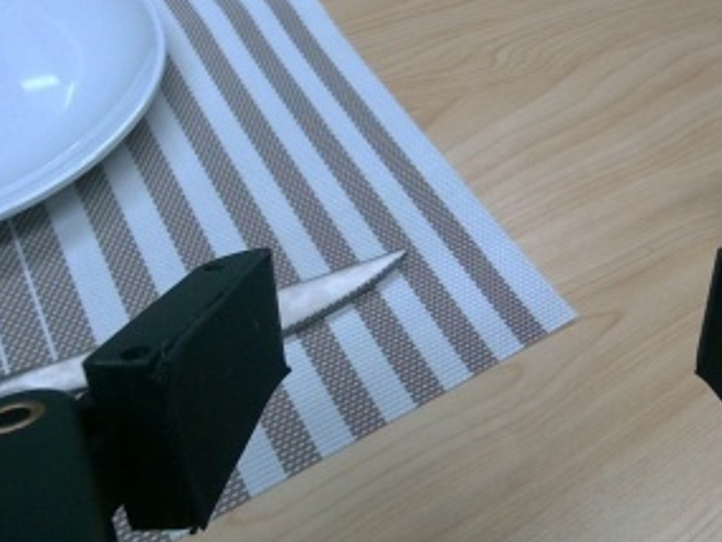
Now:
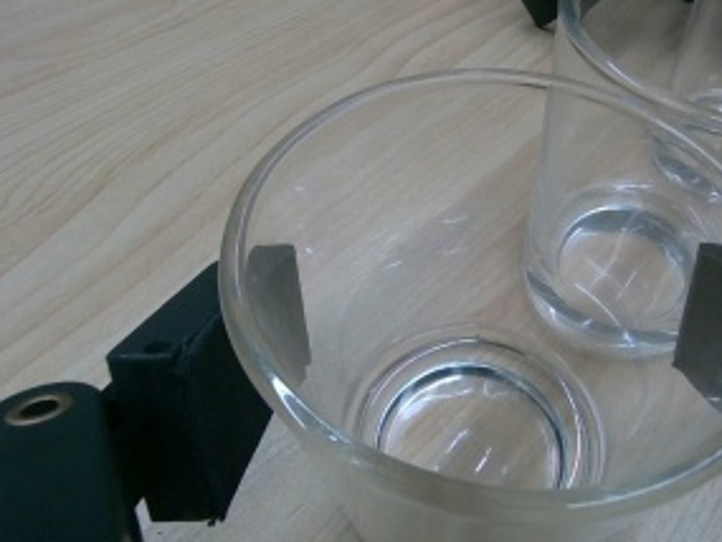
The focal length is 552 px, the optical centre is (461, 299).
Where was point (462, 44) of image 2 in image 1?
out of view
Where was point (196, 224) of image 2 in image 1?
[636, 104]
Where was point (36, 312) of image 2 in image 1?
[559, 124]
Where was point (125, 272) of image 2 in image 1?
[601, 118]
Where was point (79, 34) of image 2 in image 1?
out of view
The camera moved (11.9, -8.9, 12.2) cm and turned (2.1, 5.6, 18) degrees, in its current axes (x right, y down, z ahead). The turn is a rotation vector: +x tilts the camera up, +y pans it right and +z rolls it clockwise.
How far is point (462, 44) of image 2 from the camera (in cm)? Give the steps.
Match in image 1: out of view, so can't triangulate
Estimated depth ≈ 25.8 cm
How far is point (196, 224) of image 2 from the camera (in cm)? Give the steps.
Match in image 1: (636, 104)
Lens distortion: small
Without the rotation = (636, 104) rotated by (-2.1, -5.6, -18) degrees = (514, 95)
Parallax in x = 514 - 196 = 318 px
Pixels from centre = 514 - 461 = 53 px
Depth = (focal length * move right - pixels from centre * move ahead) / parallax = (552 * 11.9 - 53 * 12.2) / 318 = (6568.8 - 646.6) / 318 = 5922.2 / 318 = 18.6 cm
